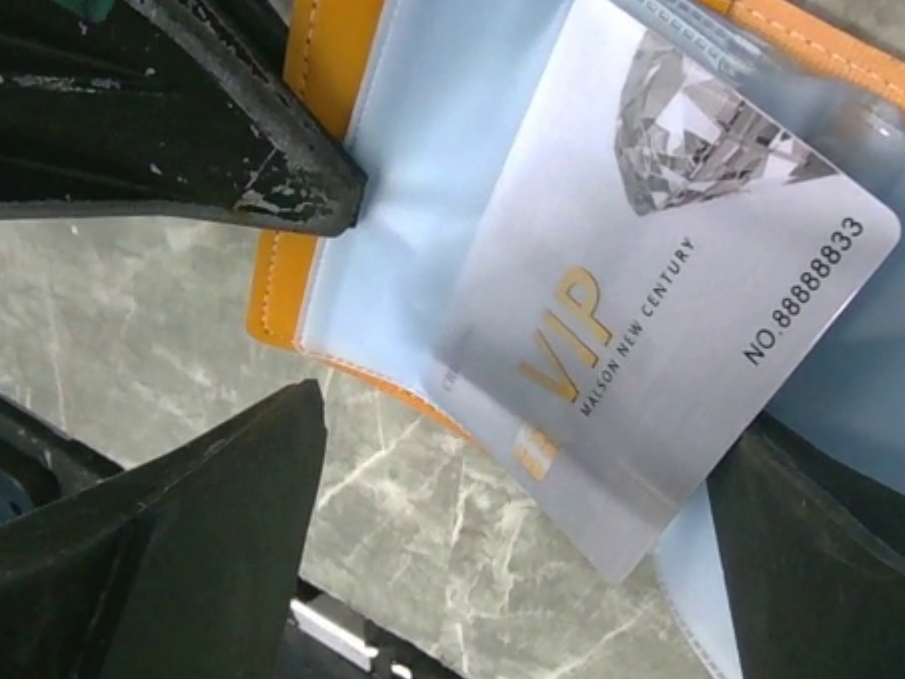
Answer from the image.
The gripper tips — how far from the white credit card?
4.4 cm
